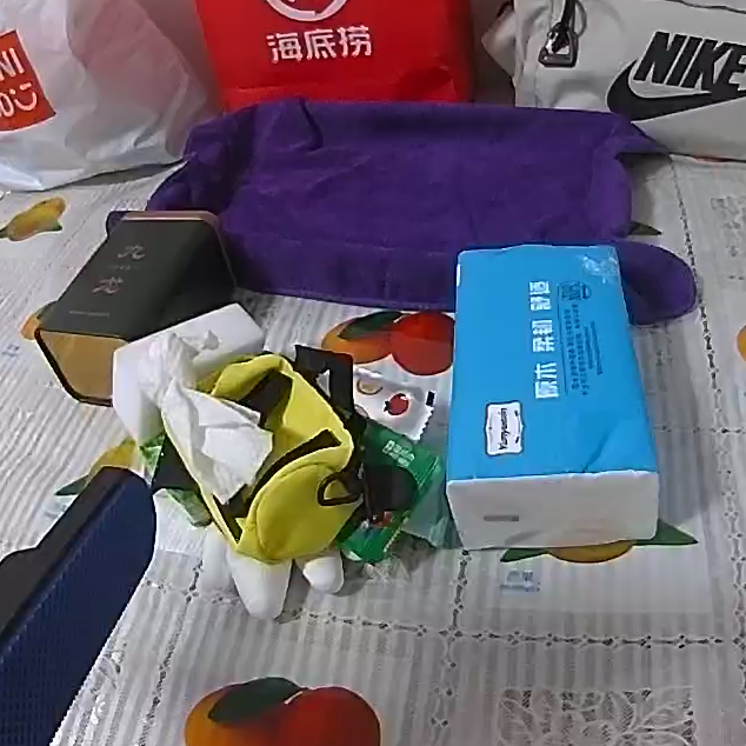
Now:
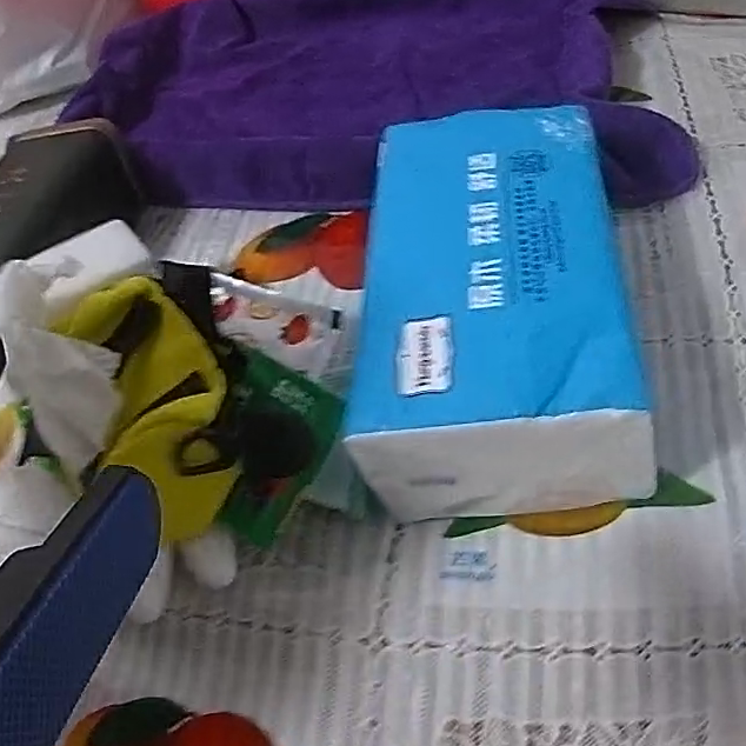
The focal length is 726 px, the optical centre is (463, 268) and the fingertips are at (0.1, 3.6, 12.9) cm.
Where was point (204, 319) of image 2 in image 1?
[339, 392]
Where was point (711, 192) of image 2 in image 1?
[704, 315]
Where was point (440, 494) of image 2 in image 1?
[505, 528]
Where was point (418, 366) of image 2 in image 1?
[499, 435]
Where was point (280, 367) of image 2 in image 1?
[388, 431]
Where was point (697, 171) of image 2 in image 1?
[694, 297]
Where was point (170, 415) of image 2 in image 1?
[311, 461]
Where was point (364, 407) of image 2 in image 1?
[459, 462]
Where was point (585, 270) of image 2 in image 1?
[615, 373]
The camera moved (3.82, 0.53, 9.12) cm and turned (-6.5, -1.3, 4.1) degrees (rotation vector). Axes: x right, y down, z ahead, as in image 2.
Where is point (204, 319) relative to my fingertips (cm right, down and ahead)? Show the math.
Match in image 1: (339, 392)
Lens distortion: small
Corrected for the turn = (339, 392) rotated by (6.5, 1.3, -4.1) degrees = (364, 316)
Shift in x = 364 − 204 = 160 px
Pixels from centre = 364 − 463 = -99 px
Depth = (focal length × move right − pixels from centre × move ahead) / shift = (726 × 3.82 − (-99) × 9.12) / 160 = (2773.32 − (-902.88)) / 160 = 3676.2 / 160 = 23.0 cm
Right of the camera ≈ -8.5 cm
Down from the camera ≈ 1.7 cm
Offset = (right, down, depth) − fingertips = (-8.5, 1.7, 23.0) − (0.1, 3.6, 12.9) = (-8.6, -1.9, 10.1) cm
Would closing now pinch that exact spot? no
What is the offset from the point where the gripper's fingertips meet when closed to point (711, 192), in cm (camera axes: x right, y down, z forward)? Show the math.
Match in image 1: (704, 315)
Lens distortion: too large to triangulate
Estimated depth ≈ 32.6 cm
Right of the camera ≈ 11.7 cm
Down from the camera ≈ -3.6 cm
Offset = (right, down, depth) − fingertips = (11.7, -3.6, 32.6) − (0.1, 3.6, 12.9) = (11.6, -7.2, 19.7) cm
Would closing now pinch that exact spot? no
